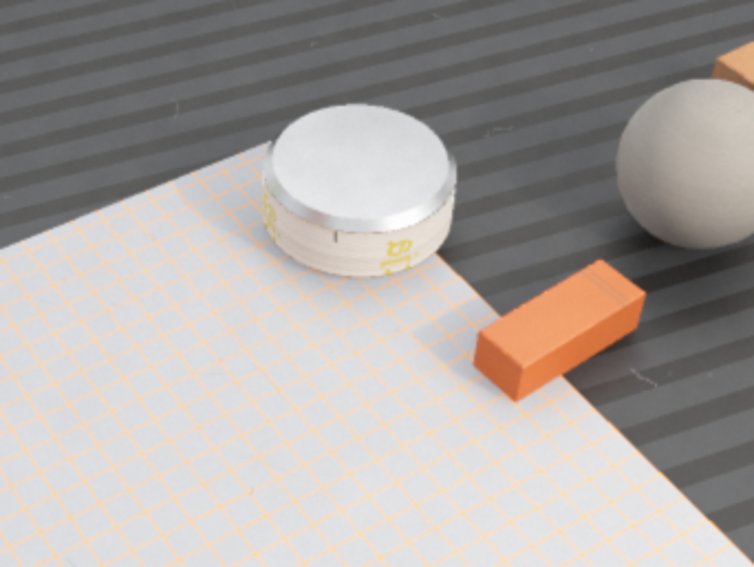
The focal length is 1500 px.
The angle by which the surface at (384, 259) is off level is 90 deg.
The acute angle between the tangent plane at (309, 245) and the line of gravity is 0 deg.
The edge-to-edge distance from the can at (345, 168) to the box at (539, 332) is 5.6 centimetres.
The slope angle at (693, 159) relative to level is 51 deg.
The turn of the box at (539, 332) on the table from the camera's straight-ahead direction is 46 deg.
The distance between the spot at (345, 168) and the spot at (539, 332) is 11.4 centimetres.
